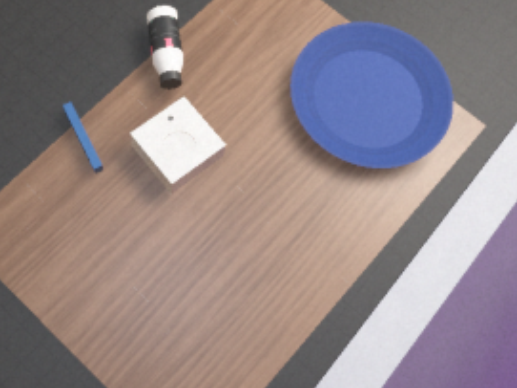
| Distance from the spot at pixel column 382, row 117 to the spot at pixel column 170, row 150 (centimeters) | 30.2 cm |
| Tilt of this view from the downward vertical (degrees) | 21 deg |
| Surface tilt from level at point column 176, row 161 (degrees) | 9 deg |
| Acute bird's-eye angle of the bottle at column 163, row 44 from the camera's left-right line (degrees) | 81 deg |
